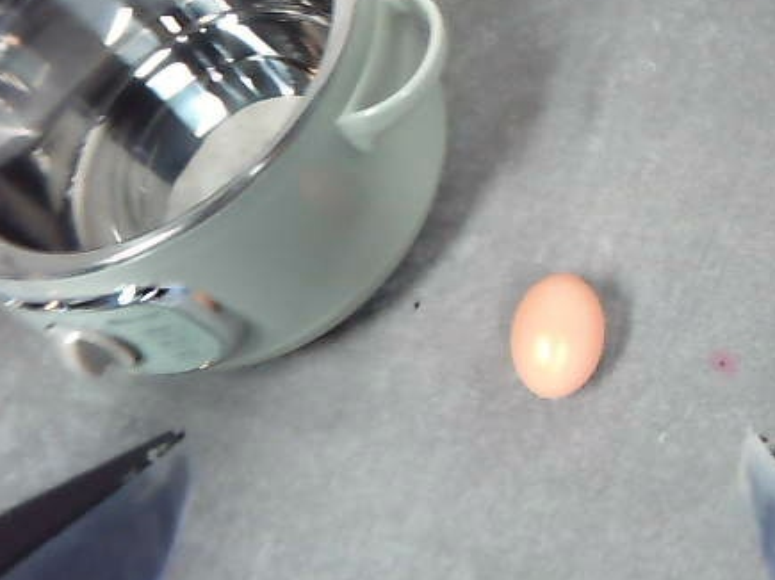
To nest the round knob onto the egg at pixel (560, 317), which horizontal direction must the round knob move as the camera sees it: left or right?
right

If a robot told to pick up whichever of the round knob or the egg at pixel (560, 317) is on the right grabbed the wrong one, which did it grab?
the round knob

